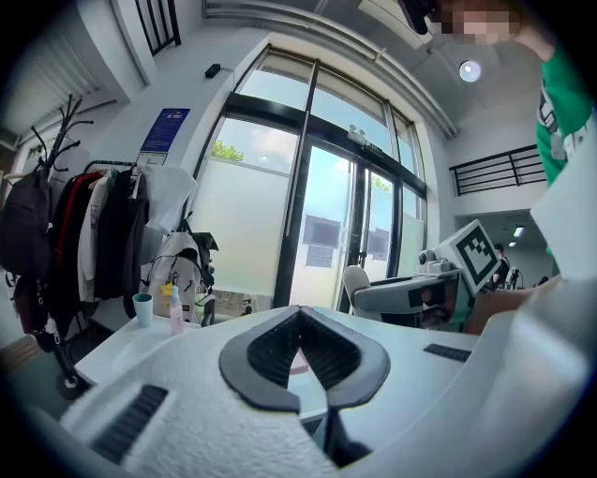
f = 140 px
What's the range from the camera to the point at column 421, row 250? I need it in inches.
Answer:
Looks like 83.2 in.
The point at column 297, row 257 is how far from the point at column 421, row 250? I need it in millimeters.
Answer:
Roughly 2365 mm.
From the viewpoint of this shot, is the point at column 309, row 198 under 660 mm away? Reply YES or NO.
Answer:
NO
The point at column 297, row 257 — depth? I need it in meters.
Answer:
Close to 1.387 m.
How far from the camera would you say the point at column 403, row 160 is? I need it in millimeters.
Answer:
2079 mm from the camera.
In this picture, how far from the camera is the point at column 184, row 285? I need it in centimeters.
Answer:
About 57.9 cm from the camera.
